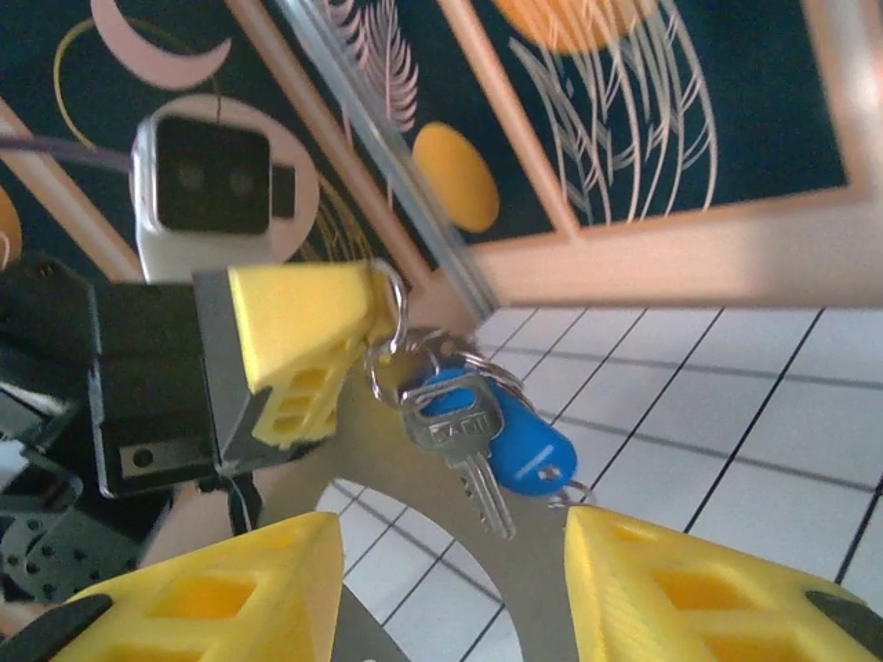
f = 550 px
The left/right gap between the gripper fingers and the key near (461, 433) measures 0.1 inches right.
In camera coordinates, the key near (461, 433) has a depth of 5.2 inches.
